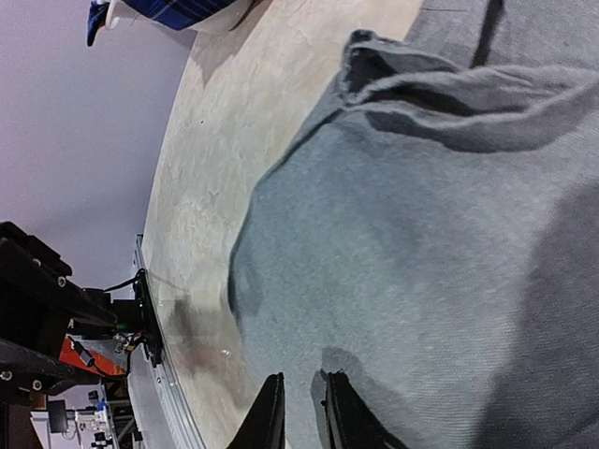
Query: Give the depth of the spot at pixel (54,198) relative to the camera. [centimeters]
Result: 50.5
Query: Along the viewing direction, how far away is the spot at pixel (230,245)? [centimeters]
Result: 27.1
Query: What distance separates the spot at pixel (417,291) from the spot at pixel (209,288)? [centimeters]
Result: 25.8
Query: i need the depth for the spot at pixel (209,288)
[centimeters]
Result: 30.4
